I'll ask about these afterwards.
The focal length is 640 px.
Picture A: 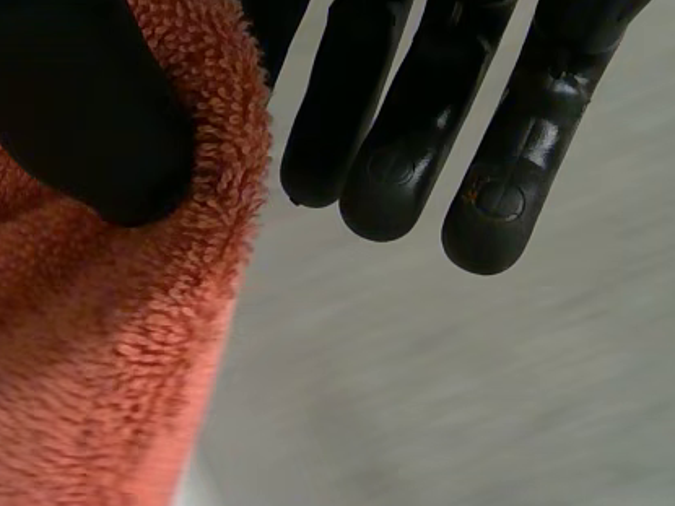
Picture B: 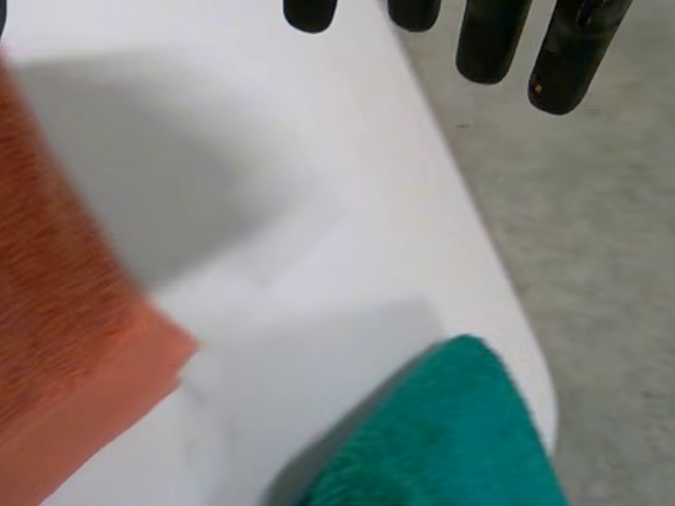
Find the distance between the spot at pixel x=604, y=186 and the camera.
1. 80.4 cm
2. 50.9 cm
2.
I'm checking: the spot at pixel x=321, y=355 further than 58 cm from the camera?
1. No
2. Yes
1.
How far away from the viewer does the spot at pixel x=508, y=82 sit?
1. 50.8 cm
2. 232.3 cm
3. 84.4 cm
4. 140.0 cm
1.
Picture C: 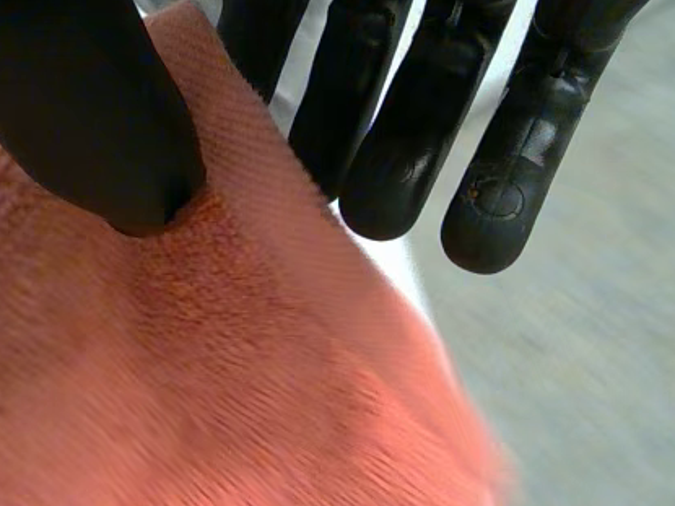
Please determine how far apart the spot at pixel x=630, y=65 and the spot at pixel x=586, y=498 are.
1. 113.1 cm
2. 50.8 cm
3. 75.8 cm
2.
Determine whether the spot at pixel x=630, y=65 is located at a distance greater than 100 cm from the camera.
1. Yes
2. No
2.
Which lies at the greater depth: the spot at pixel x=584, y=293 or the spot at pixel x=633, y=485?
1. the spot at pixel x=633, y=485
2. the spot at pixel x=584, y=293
2.
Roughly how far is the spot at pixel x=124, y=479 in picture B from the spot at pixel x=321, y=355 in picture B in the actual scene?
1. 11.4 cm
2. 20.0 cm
1.
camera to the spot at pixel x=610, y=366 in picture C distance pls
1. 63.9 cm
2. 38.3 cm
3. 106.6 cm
1.
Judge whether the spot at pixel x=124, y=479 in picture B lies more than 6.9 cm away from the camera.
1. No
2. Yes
2.
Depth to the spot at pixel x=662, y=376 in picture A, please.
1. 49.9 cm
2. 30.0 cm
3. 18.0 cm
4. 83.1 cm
1.
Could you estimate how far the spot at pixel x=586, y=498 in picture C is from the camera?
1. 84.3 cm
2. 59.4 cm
2.
